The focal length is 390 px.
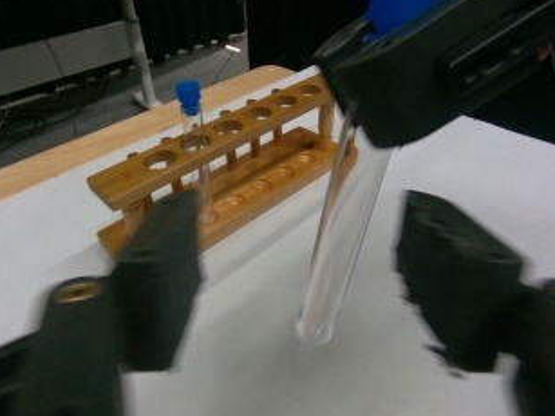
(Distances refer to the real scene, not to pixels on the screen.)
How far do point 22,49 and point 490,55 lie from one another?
1766 mm

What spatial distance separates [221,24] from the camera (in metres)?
2.51

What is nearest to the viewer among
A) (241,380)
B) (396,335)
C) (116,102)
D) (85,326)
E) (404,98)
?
(85,326)

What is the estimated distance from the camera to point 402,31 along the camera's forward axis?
0.09 meters

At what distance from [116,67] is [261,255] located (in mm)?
2190

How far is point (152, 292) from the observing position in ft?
0.25

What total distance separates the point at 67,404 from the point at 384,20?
3.91 inches

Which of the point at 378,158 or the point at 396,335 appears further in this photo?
the point at 396,335

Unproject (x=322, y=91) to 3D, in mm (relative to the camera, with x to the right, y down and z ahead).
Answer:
(39, -101, 341)

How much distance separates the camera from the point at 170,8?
2204 millimetres

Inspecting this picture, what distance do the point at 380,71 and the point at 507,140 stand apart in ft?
1.39

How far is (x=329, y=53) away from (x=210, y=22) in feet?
8.66

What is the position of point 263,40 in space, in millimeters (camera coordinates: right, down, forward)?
(-55, -628, 1469)

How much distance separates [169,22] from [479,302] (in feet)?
8.25

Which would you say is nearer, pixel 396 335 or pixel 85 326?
pixel 85 326

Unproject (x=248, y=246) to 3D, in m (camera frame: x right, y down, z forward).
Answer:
(-0.024, 0.032, 0.319)

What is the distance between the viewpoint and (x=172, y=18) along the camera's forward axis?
88.46 inches

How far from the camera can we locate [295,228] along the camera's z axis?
1.095 feet

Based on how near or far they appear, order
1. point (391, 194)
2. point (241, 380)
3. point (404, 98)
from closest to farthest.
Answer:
point (404, 98) < point (241, 380) < point (391, 194)

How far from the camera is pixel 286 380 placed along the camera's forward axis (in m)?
0.23

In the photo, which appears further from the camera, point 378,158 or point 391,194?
point 391,194

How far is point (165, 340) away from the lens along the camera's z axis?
0.08 m

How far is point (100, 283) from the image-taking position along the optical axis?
2.84 inches
